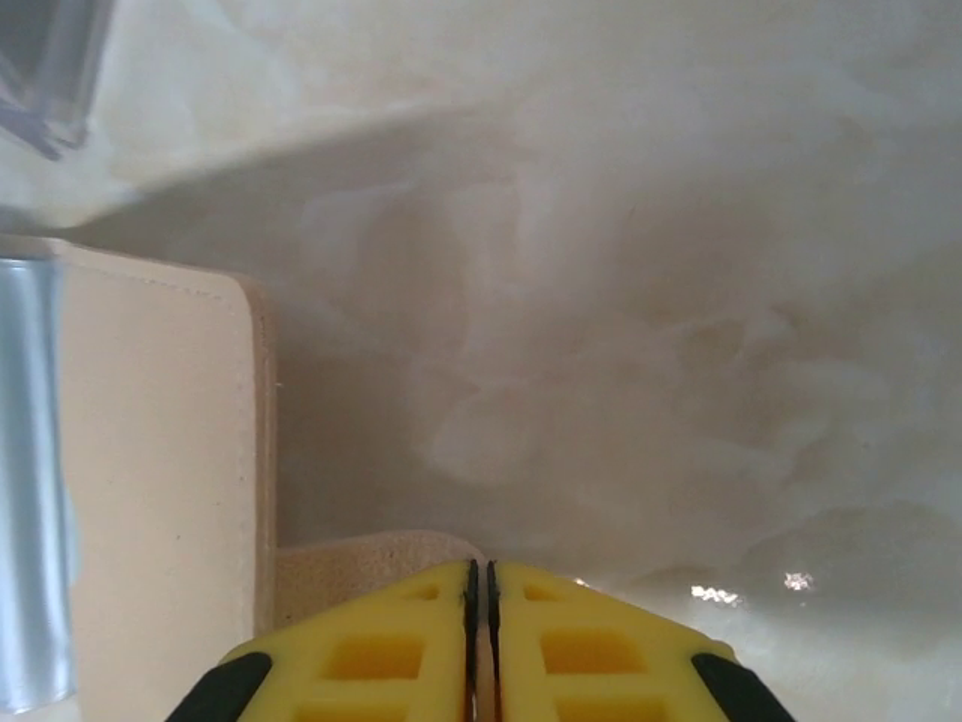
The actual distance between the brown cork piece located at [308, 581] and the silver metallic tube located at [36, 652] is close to seven centimetres.
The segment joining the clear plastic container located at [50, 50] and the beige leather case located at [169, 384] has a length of six centimetres.
